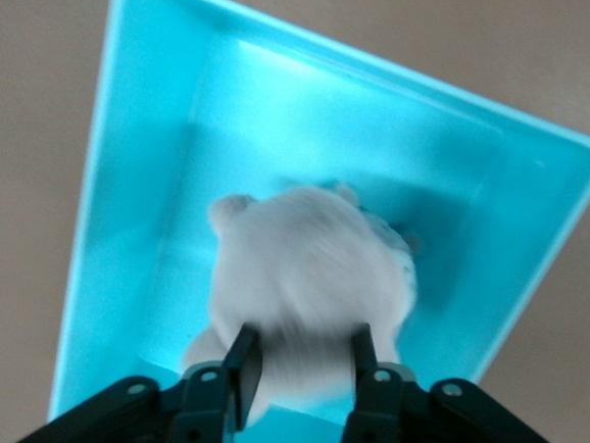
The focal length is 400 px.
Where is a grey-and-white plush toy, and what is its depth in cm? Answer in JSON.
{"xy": [311, 266], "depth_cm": 15.2}
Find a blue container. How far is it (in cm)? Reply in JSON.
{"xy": [223, 98], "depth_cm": 28.8}
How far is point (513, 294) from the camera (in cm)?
22.1
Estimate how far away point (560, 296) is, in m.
0.325
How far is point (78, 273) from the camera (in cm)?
22.3
